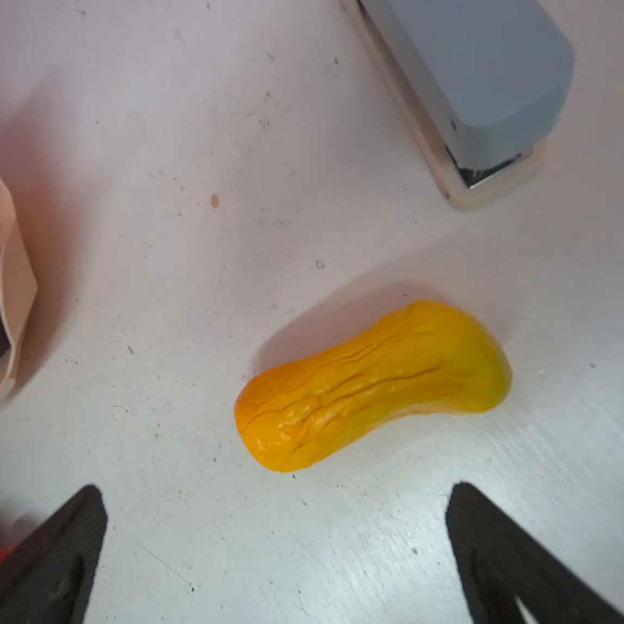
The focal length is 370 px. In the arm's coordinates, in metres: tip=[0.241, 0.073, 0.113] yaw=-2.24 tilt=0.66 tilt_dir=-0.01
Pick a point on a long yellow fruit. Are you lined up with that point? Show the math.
Long yellow fruit: pixel (374, 383)
Spot straight below the gripper: (332, 430)
Error right in the picture ≈ 0.017 m
Error up in the picture ≈ 0.020 m
Picture right, in the arm's axes = (cos(yaw), sin(yaw)) = (cos(-2.24), sin(-2.24)) = (-0.620, -0.784)
Picture up, in the arm's axes = (-sin(yaw), cos(yaw)) = (0.784, -0.620)
Move = error right × picture right + error up × picture up = 0.017 × (-0.620, -0.784) + 0.020 × (0.784, -0.620) = (0.005, -0.026) m
Target = tip + move = (0.241, 0.073) + (0.005, -0.026) = (0.246, 0.047) m
Distance to move = √(0.005² + (-0.026)²) = 0.026 m
Lined up (within 0.02 m)? 0.026 ≥ 0.02, so no
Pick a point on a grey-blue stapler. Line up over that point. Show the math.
Grey-blue stapler: pixel (465, 72)
Spot straight below the gripper: (332, 430)
Error right in the picture ≈ 0.050 m
Error up in the picture ≈ 0.116 m
Picture right, in the arm's axes = (cos(yaw), sin(yaw)) = (cos(-2.24), sin(-2.24)) = (-0.620, -0.784)
Picture up, in the arm's axes = (-sin(yaw), cos(yaw)) = (0.784, -0.620)
Move = error right × picture right + error up × picture up = 0.050 × (-0.620, -0.784) + 0.116 × (0.784, -0.620) = (0.060, -0.111) m
Target = tip + move = (0.241, 0.073) + (0.060, -0.111) = (0.301, -0.038) m
Distance to move = √(0.060² + (-0.111)²) = 0.126 m
Already lined up (within 0.02 m)? 0.126 ≥ 0.02, so no
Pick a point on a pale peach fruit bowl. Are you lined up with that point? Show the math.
Pale peach fruit bowl: pixel (18, 286)
Spot straight below the gripper: (332, 430)
Error right in the picture ≈ -0.190 m
Error up in the picture ≈ 0.060 m
Picture right, in the arm's axes = (cos(yaw), sin(yaw)) = (cos(-2.24), sin(-2.24)) = (-0.620, -0.784)
Picture up, in the arm's axes = (-sin(yaw), cos(yaw)) = (0.784, -0.620)
Move = error right × picture right + error up × picture up = -0.190 × (-0.620, -0.784) + 0.060 × (0.784, -0.620) = (0.165, 0.112) m
Target = tip + move = (0.241, 0.073) + (0.165, 0.112) = (0.406, 0.185) m
Distance to move = √(0.165² + 0.112²) = 0.199 m
Lined up (within 0.02 m)? 0.199 ≥ 0.02, so no
